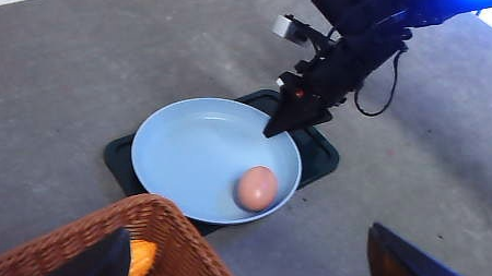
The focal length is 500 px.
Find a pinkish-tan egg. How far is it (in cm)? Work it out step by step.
Location: (256, 191)
Opposite edges: (256, 166), (256, 210)
Apparent size = 210 − 166 = 44 px
Physical size ≈ 5.3 cm
Depth = focal length × physical size ÷ apparent size = 500 × 5.3 ÷ 44 = 60.2 cm
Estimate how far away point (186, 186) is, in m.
0.581
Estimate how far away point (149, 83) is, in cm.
71.1
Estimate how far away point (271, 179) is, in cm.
57.7
